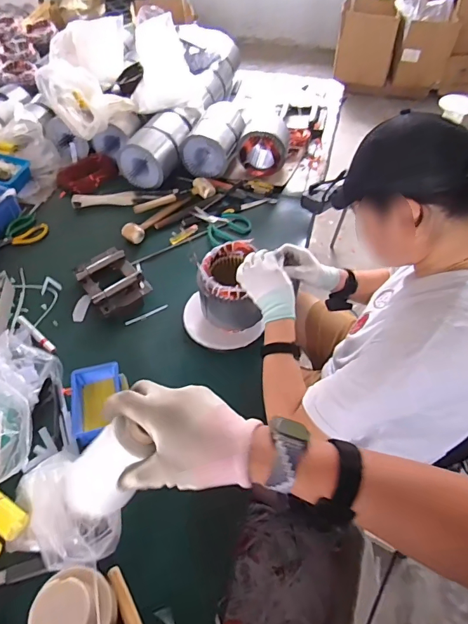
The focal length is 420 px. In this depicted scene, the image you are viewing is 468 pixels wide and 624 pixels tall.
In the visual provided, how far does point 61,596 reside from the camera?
22.41 inches

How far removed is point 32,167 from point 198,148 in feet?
1.881

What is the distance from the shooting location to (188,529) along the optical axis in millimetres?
737

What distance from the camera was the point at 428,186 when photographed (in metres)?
0.636

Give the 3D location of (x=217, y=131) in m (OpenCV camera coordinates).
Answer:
(-0.054, -0.580, 1.318)

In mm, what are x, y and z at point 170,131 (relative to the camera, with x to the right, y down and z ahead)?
(-211, -601, 1357)

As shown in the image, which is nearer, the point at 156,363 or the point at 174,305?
the point at 156,363

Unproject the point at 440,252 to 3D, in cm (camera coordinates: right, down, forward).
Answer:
(33.2, -9.6, 68.0)

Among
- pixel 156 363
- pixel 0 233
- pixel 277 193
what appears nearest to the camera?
pixel 156 363

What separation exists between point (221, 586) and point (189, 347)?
1.502ft

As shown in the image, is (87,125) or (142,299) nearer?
(142,299)

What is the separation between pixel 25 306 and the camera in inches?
40.98

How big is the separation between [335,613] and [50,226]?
1344mm

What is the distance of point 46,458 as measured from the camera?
0.814m

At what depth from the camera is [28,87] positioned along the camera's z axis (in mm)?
1522

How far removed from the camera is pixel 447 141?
23.94 inches

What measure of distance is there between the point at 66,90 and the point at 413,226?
3.731 feet

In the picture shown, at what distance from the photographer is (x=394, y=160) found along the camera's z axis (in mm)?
649

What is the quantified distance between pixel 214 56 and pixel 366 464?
1.648 m

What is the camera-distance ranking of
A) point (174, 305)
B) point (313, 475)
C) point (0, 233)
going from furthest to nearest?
point (0, 233), point (174, 305), point (313, 475)

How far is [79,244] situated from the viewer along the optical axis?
1186mm

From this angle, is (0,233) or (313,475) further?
(0,233)

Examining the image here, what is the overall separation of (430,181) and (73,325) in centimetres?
81.8
